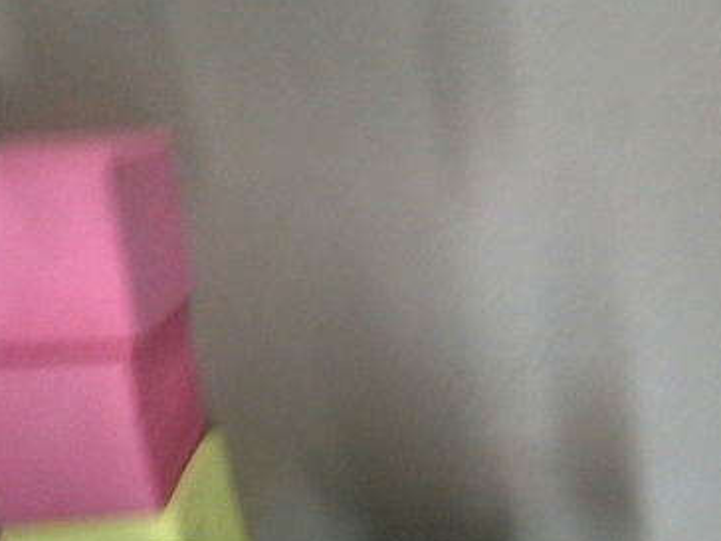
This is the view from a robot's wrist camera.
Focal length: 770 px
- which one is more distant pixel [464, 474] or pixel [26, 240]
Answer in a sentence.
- Of pixel [464, 474] and pixel [26, 240], the one sitting further away is pixel [464, 474].
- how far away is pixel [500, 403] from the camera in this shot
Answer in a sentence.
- The z-distance from the camera to pixel [500, 403] is 311 mm.
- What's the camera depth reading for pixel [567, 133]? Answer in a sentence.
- The picture puts pixel [567, 133] at a depth of 279 mm.
